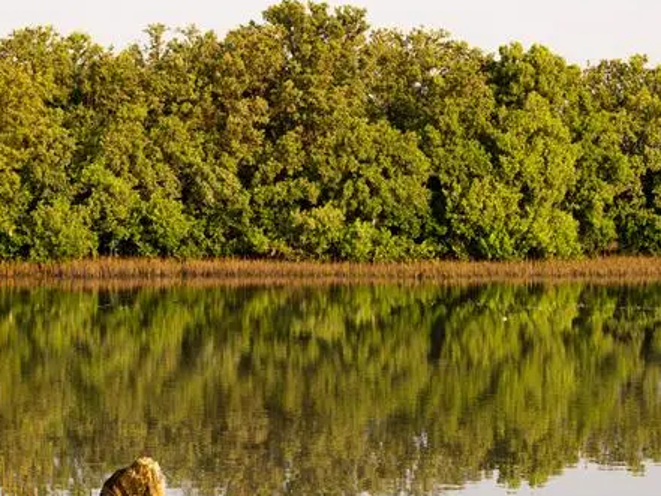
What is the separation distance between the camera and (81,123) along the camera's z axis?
7708cm

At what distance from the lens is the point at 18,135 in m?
70.4

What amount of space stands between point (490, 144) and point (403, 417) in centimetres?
5301

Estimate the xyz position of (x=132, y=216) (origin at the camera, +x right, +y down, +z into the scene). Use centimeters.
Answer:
(-970, -155, 7370)

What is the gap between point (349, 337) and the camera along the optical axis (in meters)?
42.4

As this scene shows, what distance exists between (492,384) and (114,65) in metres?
49.3

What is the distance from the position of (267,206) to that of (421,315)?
26.7 m

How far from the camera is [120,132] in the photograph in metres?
74.9

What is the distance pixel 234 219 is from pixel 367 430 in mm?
50357

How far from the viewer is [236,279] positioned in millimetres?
72434

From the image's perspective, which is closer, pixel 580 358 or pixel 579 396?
pixel 579 396

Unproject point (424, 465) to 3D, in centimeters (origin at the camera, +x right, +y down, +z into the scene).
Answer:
(145, 335, 2302)

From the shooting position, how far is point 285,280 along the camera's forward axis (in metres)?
71.8

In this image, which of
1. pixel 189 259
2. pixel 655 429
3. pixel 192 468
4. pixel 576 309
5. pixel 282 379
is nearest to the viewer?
pixel 192 468

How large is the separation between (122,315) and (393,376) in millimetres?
17947

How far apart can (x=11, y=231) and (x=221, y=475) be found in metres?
50.4

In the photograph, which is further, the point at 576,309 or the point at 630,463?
the point at 576,309

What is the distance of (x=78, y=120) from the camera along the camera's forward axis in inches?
3035

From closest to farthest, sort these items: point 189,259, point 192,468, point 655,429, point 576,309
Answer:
point 192,468 < point 655,429 < point 576,309 < point 189,259

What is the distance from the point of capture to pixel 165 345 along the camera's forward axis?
1568 inches

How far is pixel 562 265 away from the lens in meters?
76.4

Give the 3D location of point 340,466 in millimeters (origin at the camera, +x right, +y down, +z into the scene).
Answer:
(160, 3310, 22651)

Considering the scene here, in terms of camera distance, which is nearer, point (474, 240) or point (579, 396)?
point (579, 396)
